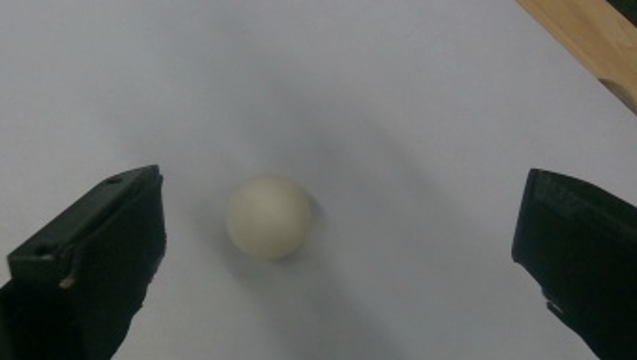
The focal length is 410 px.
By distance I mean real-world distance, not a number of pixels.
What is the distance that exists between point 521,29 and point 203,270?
268 mm

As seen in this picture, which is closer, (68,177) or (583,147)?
(68,177)

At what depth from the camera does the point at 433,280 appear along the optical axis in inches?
8.84

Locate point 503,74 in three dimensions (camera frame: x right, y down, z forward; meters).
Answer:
(0.123, -0.071, 0.276)

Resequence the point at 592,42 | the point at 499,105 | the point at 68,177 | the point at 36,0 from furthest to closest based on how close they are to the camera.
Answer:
the point at 592,42
the point at 499,105
the point at 36,0
the point at 68,177

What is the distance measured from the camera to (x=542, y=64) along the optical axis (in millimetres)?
286

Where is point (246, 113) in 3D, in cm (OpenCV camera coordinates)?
(-4.1, -3.8, 22.7)

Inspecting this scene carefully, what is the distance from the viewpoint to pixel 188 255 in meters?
0.200

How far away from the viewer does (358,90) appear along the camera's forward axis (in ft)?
0.812

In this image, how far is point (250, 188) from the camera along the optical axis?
7.26 inches

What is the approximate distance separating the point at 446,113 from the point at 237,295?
165mm

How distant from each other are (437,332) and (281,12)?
0.206m

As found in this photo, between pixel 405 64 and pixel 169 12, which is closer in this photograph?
pixel 169 12

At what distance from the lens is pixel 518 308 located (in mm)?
231

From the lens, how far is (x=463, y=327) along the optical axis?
0.221 m

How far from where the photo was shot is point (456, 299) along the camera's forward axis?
0.225 metres

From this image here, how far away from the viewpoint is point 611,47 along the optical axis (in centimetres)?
33.5

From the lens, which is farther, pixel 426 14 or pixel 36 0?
pixel 426 14

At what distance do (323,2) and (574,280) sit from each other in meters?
0.228

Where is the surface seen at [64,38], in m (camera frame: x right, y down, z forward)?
(-0.141, -0.079, 0.215)

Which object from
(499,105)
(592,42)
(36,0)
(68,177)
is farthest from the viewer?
(592,42)

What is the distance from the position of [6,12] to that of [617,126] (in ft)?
1.270

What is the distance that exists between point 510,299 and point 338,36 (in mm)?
183
